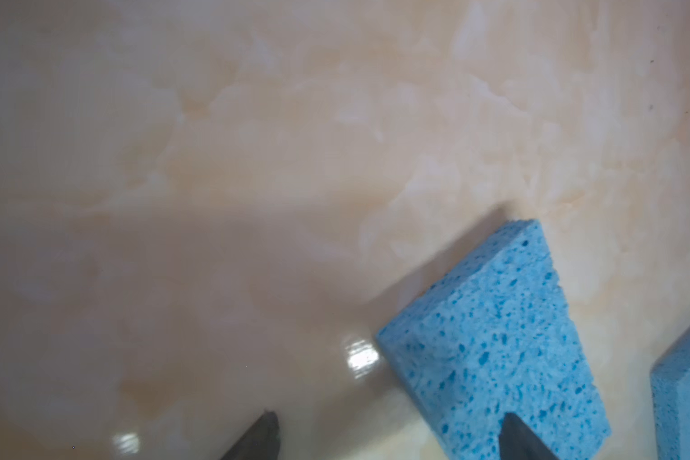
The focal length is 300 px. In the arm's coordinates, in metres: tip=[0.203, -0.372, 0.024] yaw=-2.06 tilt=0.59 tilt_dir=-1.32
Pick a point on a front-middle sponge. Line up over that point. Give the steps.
Front-middle sponge: at (489, 344)
Spot straight below the gripper: (361, 402)
Error right in the image: about 0.045 m
Error up in the image: about 0.017 m
Image right, in the arm's axes = (cos(yaw), sin(yaw)) = (cos(-2.06), sin(-2.06)) = (-0.470, -0.883)
Image up, in the arm's axes = (-sin(yaw), cos(yaw)) = (0.883, -0.470)
Move = error right * image right + error up * image up = 0.045 * (-0.470, -0.883) + 0.017 * (0.883, -0.470) = (-0.006, -0.048) m
Target = tip + move = (0.203, -0.372) + (-0.006, -0.048) = (0.197, -0.420) m
Distance to move = sqrt((-0.006)^2 + (-0.048)^2) = 0.048 m
Lined up to begin with (within 0.02 m)? 0.048 >= 0.02, so no
